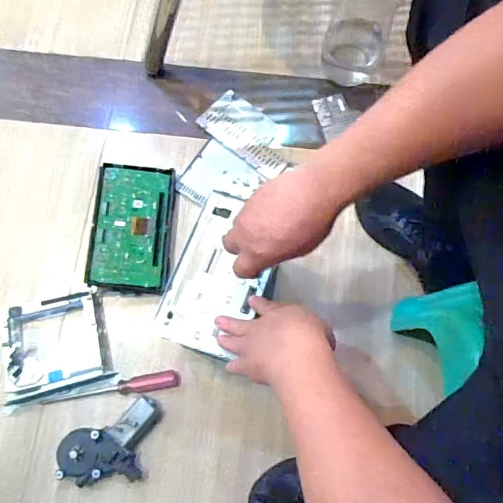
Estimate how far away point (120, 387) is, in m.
0.632
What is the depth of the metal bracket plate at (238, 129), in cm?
78.3
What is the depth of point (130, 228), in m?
0.690
